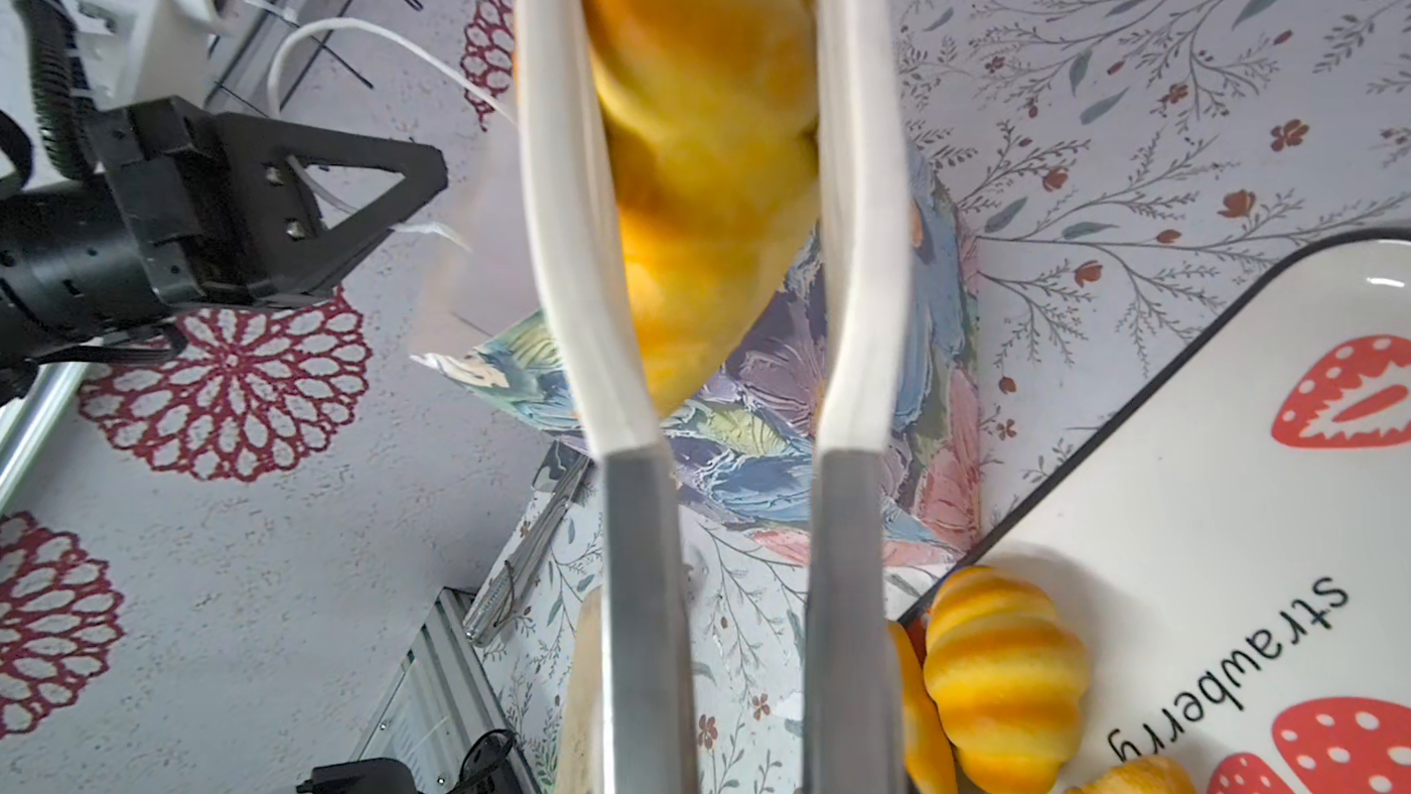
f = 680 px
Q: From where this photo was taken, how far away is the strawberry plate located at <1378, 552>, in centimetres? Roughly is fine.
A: About 26 centimetres from the camera.
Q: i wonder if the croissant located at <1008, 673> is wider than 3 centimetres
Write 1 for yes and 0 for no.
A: 1
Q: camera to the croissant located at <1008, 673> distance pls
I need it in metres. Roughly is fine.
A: The depth is 0.28 metres.
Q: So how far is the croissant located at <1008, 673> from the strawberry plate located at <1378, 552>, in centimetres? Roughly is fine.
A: It comes to 14 centimetres.
